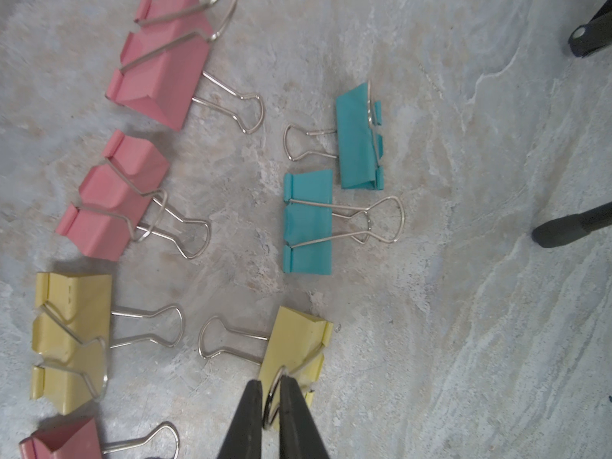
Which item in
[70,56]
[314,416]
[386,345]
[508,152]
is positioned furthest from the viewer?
[508,152]

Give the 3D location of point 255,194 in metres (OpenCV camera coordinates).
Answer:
(-0.029, -0.018, 0.141)

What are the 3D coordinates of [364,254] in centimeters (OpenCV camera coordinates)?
(3.5, 1.5, 16.8)

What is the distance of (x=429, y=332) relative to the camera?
7.29 inches

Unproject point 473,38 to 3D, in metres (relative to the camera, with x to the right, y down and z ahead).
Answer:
(0.118, -0.128, 0.212)

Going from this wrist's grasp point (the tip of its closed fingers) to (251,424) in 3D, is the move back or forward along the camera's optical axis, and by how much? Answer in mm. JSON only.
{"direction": "back", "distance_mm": 25}

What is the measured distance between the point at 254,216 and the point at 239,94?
6.2 centimetres

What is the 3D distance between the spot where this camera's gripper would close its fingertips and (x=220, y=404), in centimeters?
5.7

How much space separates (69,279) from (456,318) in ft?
0.748

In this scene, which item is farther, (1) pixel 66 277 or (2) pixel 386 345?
(2) pixel 386 345

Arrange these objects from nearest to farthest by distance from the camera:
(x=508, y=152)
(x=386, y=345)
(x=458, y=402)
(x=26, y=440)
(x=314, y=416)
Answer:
(x=26, y=440) → (x=314, y=416) → (x=386, y=345) → (x=458, y=402) → (x=508, y=152)

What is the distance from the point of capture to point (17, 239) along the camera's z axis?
3.80 inches

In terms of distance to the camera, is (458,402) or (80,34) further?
(458,402)

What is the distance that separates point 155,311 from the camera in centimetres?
11.7

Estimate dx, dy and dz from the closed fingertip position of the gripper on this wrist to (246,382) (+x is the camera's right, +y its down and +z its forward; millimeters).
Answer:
(-20, 22, 42)

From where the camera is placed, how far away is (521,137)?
22.8cm

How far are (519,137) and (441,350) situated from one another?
16.4cm

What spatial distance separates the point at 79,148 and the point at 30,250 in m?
0.048

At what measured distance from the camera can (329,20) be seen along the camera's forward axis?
0.166 meters

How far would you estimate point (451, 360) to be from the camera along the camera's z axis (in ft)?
0.629

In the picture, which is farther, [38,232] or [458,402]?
[458,402]

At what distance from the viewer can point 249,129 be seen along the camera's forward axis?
141 mm

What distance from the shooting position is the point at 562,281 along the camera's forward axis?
0.241 metres

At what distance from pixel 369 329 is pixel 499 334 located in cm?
11.4

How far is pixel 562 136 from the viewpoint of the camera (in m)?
0.247

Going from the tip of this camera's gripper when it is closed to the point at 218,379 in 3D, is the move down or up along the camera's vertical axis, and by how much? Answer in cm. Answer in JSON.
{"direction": "down", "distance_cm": 1.8}

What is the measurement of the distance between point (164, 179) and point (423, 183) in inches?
6.43
